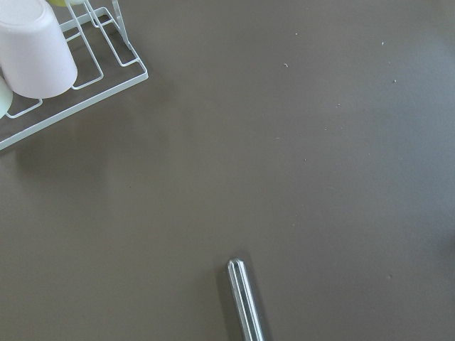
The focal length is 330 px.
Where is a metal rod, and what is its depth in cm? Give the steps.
Pixel: (244, 298)
Edges: (235, 302), (253, 298)
Size in pixels = √((253 − 235)² + (302 − 298)²) = 18 px
Physical size ≈ 2.2 cm
Depth = focal length × physical size / size in pixels = 330 × 2.2 / 18 = 40.3 cm
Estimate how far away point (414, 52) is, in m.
0.55
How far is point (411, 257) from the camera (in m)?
0.44
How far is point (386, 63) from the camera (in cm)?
53.3
